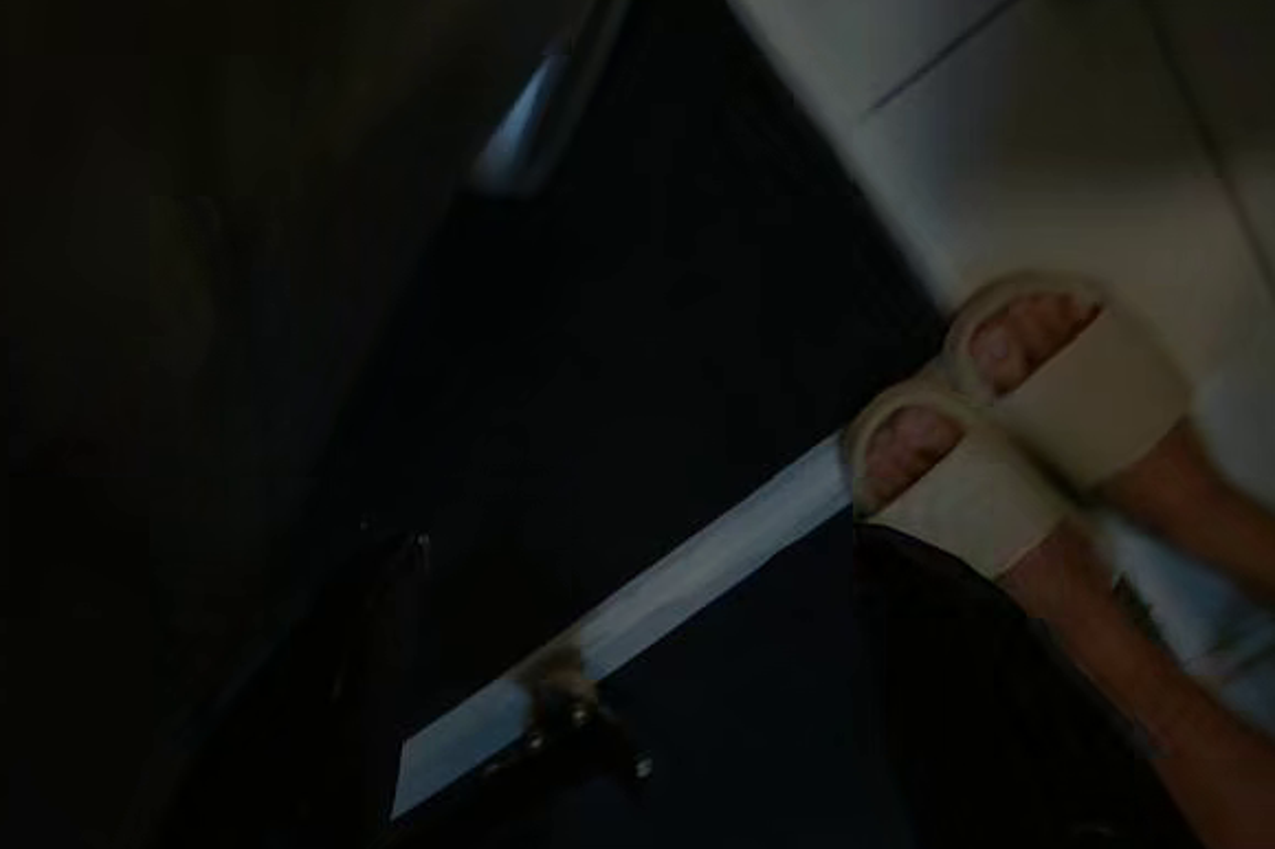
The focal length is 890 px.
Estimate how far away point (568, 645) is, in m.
0.61
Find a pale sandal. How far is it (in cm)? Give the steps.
Location: (1095, 408)
Edges: (977, 295), (1153, 444)
Size in pixels = sqrt((1153 - 977)^2 + (444 - 295)^2) = 231 px
True size: about 13.2 cm
Distance = focal length * true size / size in pixels = 890 * 13.2 / 231 = 50.9 cm
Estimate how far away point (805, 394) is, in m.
0.55
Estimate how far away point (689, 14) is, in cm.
46.6
